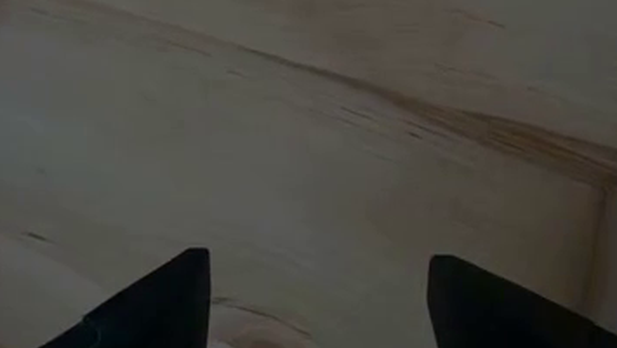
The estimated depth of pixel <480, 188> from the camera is 6.3 in.
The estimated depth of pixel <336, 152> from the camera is 6.7 in.
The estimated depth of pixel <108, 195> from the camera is 7.6 in.
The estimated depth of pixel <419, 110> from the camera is 6.5 in.
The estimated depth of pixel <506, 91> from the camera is 6.2 in.
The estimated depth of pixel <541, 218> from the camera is 6.2 in.
